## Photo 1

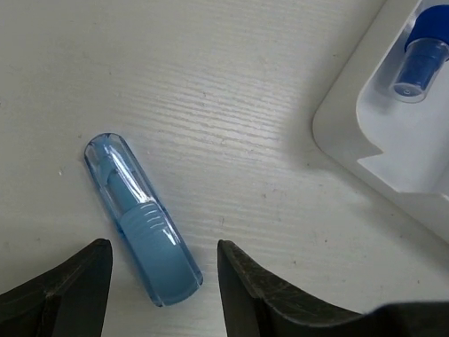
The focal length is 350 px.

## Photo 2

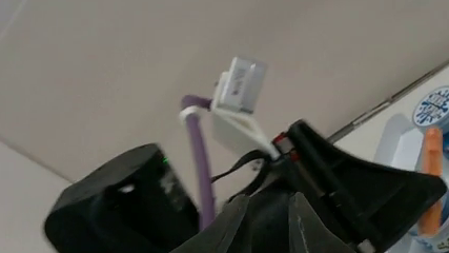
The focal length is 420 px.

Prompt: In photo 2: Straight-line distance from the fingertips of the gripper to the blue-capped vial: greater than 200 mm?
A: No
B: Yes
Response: B

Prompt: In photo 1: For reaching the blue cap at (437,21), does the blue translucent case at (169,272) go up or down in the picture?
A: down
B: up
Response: B

